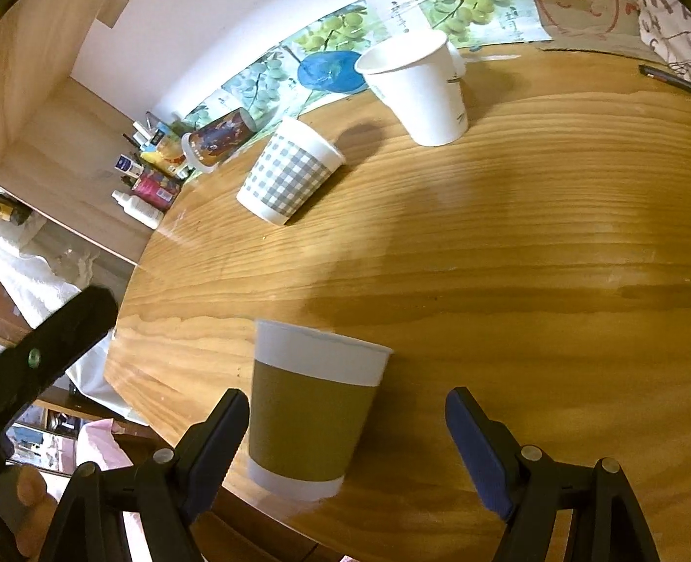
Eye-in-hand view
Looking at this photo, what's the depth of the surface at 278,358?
~0.122 m

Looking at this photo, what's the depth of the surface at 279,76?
~0.426 m

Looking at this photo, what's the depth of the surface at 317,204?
~0.270 m

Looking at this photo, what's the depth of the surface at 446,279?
~0.174 m

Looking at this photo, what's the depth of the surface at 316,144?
~0.227 m

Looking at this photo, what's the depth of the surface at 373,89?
~0.198 m

